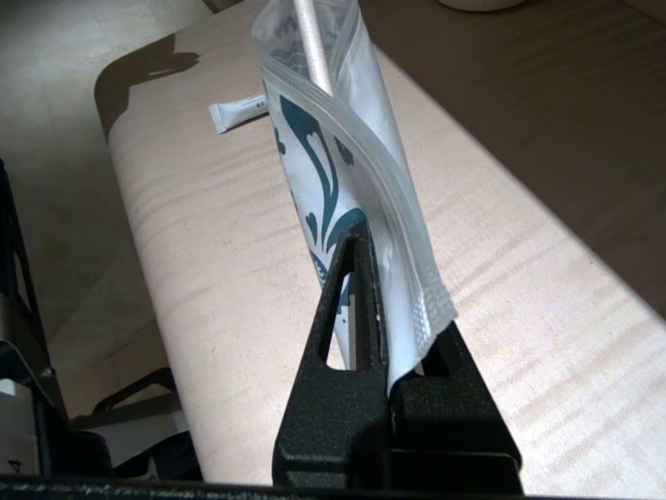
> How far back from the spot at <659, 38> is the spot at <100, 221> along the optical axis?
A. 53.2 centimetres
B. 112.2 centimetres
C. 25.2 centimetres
B.
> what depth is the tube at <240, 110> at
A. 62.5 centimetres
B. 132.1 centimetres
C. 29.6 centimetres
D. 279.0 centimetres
C.
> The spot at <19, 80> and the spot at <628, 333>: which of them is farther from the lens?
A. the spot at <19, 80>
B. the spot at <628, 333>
A.
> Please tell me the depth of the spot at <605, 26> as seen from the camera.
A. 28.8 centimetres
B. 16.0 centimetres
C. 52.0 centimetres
A.
